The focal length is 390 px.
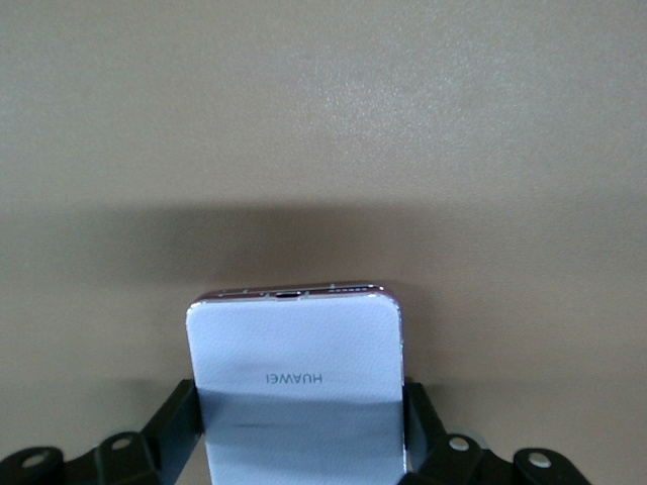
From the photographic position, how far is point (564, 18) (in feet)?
0.400

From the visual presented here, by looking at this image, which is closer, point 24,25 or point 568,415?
point 24,25

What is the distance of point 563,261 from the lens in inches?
5.39

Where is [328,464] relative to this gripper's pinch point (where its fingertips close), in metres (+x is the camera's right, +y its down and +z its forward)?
(0.011, 0.014, -0.027)

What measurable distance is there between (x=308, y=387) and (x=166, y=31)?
127mm

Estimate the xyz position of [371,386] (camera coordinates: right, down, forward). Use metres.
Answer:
(0.015, 0.047, 0.131)

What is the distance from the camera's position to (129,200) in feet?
0.454

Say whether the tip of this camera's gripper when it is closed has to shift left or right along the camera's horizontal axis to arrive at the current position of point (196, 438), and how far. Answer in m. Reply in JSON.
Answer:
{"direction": "left", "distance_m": 0.038}

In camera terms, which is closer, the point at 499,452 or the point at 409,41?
the point at 409,41

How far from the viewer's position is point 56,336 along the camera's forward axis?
15.0 centimetres

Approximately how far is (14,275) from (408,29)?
0.543 feet

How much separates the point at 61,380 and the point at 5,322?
30 millimetres

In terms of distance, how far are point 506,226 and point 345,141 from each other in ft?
0.207

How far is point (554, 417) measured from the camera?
0.149 meters

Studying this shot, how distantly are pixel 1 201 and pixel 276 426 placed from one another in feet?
0.418

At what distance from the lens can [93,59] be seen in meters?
0.129

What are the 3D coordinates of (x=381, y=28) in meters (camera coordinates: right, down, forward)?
(0.018, -0.070, 0.124)

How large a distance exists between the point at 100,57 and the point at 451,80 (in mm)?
116

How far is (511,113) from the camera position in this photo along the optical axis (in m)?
0.128

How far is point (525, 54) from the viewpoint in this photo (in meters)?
0.124

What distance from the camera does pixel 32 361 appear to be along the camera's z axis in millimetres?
153

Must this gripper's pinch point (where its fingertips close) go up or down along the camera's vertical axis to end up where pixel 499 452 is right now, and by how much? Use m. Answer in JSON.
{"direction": "down", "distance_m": 0.018}

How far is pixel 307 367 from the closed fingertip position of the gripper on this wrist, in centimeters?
4.1

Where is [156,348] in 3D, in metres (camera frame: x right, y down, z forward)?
(-0.065, 0.039, 0.149)
